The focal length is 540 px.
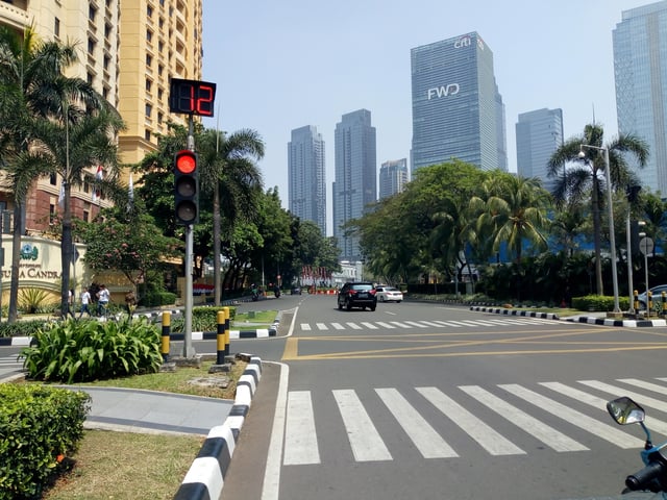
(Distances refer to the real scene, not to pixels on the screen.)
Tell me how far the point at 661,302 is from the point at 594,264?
9.01 metres

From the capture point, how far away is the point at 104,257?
3169cm

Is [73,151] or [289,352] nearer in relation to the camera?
[289,352]

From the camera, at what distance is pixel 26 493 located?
347cm

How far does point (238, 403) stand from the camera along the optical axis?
22.1 feet

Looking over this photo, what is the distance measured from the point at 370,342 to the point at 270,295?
59.4 metres

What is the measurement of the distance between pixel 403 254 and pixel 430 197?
8654mm

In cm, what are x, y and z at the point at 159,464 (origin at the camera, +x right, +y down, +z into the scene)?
(-143, 176, 446)

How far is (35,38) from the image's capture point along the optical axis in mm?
21938

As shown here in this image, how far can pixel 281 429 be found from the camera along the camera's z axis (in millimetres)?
5930

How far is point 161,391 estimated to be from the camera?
24.3 feet

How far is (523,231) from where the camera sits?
3581 centimetres

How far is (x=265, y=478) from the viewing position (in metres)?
4.44

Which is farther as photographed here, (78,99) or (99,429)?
(78,99)

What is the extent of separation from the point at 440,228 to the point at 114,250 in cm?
2558

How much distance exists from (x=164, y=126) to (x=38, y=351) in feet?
174

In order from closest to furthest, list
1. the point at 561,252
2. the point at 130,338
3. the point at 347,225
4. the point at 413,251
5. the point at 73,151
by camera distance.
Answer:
the point at 130,338, the point at 73,151, the point at 561,252, the point at 413,251, the point at 347,225

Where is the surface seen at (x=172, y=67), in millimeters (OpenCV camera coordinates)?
(-17994, -20440, 60500)

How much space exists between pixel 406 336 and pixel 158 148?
2946 cm

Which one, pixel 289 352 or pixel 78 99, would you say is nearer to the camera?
pixel 289 352

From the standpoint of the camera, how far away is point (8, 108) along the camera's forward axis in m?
17.6

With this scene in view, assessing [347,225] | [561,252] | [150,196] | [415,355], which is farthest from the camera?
[347,225]

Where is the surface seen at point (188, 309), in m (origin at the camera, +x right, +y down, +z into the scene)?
(-2.56, 1.06, 9.54)
